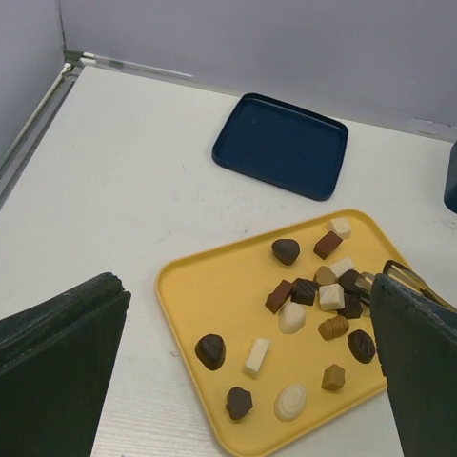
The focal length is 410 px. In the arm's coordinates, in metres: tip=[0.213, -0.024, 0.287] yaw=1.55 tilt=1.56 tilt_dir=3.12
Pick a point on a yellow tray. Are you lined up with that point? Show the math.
Yellow tray: pixel (216, 283)
Where the gripper would land, going straight down: (187, 445)
Gap right in the image ~ 0.013 m
Gap up in the image ~ 0.168 m
Image right, in the arm's axes = (cos(yaw), sin(yaw)) = (cos(1.55), sin(1.55)) = (0.021, 1.000)
Image up, in the arm's axes = (-sin(yaw), cos(yaw)) = (-1.000, 0.021)
Move = gap right * image right + gap up * image up = 0.013 * (0.021, 1.000) + 0.168 * (-1.000, 0.021) = (-0.168, 0.017) m
New position = tip + move = (0.213, -0.024) + (-0.168, 0.017) = (0.045, -0.007) m
Length of the move = sqrt((-0.168)**2 + 0.017**2) = 0.169 m
Lined up (within 0.02 m)? 0.169 >= 0.02, so no
